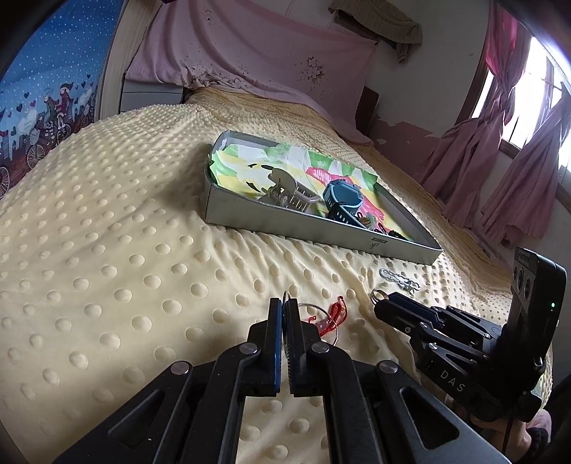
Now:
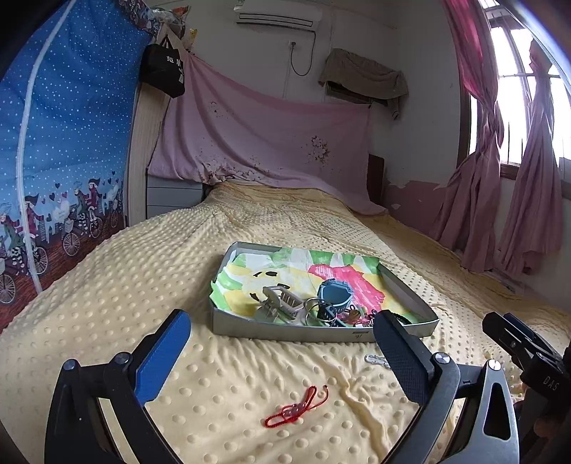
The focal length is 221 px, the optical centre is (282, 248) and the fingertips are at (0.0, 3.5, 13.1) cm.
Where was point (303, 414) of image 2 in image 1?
[326, 334]
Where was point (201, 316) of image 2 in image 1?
[188, 200]
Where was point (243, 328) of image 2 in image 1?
[246, 217]
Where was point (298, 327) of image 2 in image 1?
[315, 218]
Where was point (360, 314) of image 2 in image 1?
[371, 223]
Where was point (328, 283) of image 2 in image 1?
[337, 182]
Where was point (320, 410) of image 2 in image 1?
[341, 330]
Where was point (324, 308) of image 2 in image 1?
[337, 207]
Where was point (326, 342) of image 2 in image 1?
[339, 247]
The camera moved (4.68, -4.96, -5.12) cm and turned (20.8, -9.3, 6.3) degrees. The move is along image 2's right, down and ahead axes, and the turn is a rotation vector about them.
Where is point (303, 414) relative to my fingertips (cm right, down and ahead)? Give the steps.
Same point in image 1: (326, 334)
Lens distortion: large, but it mostly cancels out here
With the camera's turn undone = (326, 334) rotated by (-20.8, 9.3, -6.3) degrees = (400, 447)
Disparity in x = 400 − 303 = 97 px
Pixels from centre = 400 − 282 = 118 px
Depth = (focal length × move right − pixels from centre × move ahead) / disparity = (221 × 4.68 − 118 × (-5.12)) / 97 = (1034.28 − (-604.16)) / 97 = 1638.44 / 97 = 16.9 cm
Right of the camera ≈ 2.0 cm
Down from the camera ≈ 16.0 cm
Offset = (right, down, depth) − fingertips = (2.0, 16.0, 16.9) − (0.0, 3.5, 13.1) = (2.0, 12.5, 3.8) cm
Would the fingertips close on that exact spot? no
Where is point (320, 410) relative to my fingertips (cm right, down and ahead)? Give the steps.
Same point in image 1: (341, 330)
Lens distortion: large, but it mostly cancels out here
With the camera's turn undone = (341, 330) rotated by (-20.8, 9.3, -6.3) degrees = (420, 440)
Disparity in x = 420 − 320 = 100 px
Pixels from centre = 420 − 282 = 138 px
Depth = (focal length × move right − pixels from centre × move ahead) / disparity = (221 × 4.68 − 138 × (-5.12)) / 100 = (1034.28 − (-706.56)) / 100 = 1740.84 / 100 = 17.4 cm
Right of the camera ≈ 3.8 cm
Down from the camera ≈ 16.1 cm
Offset = (right, down, depth) − fingertips = (3.8, 16.1, 17.4) − (0.0, 3.5, 13.1) = (3.8, 12.6, 4.3) cm
Would the fingertips close on that exact spot? no
